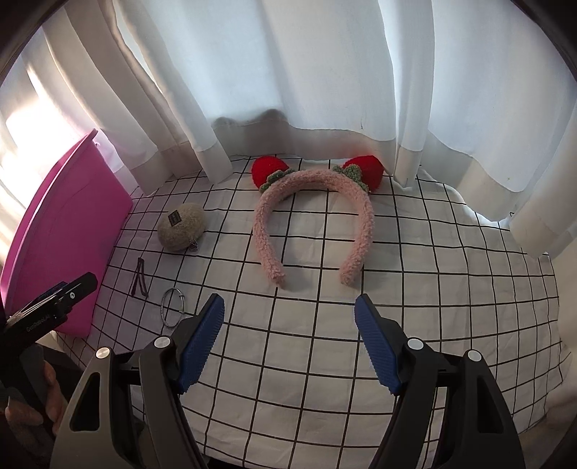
In the real scene, the point at (185, 107) and the headband at (315, 178) are separated by 0.20 metres, point to point.
The real-world distance between the point at (124, 162) and the point at (382, 215) is approximately 0.45 metres.
Measured from the camera, the farther of the point at (382, 215) and the point at (124, 162) is the point at (124, 162).
